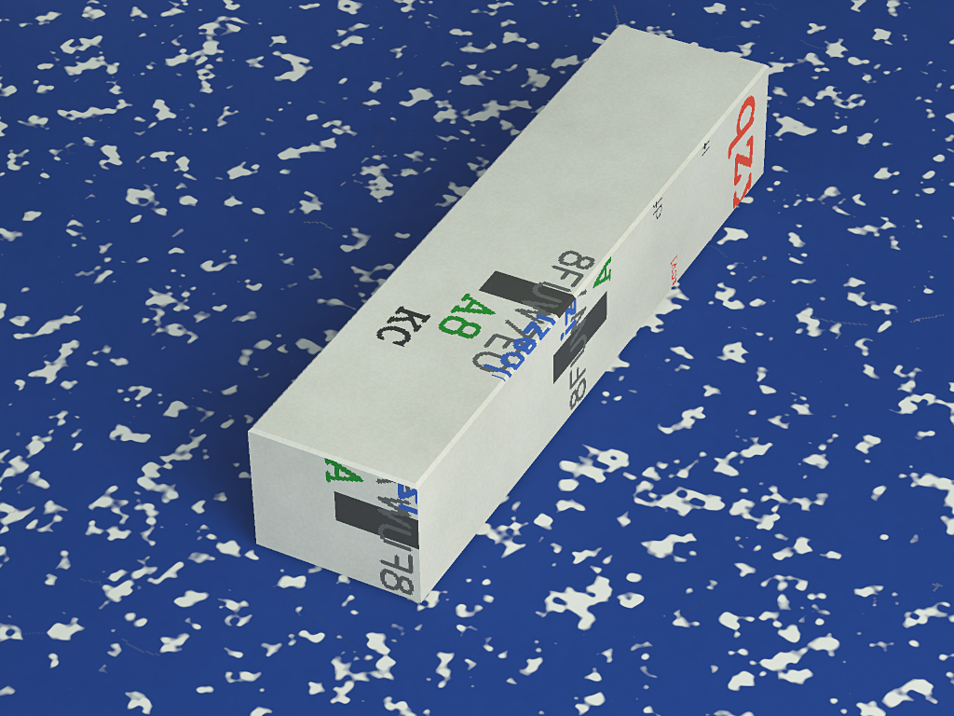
Q: Distance, the box @ (507,313) to the surface at (402,276)? Tell me briefly.
A: 1 inch or so.
Q: Say whether the box @ (507,313) is located less than 60 inches from the camera that shot this. Reply YES or NO.
A: YES
Q: Looking at this photo, what's the depth of the surface at (240,450)? Answer in a sentence.
A: The camera is 29 inches from the surface at (240,450).
Q: How far away does the surface at (20,215) sit from the point where this was shot? Tell me briefly.
A: Estimated at 32 inches.
Q: What's the distance from my viewpoint to the surface at (477,468)? Answer in a sentence.
A: Its depth is about 28 inches.
Q: Tell me the distance from the viewpoint to the surface at (495,424). Tell me briefly.
A: Depth: 28 inches.
Q: How far off is the surface at (336,361) from whoever took this picture? Tell me briefly.
A: 28 inches.
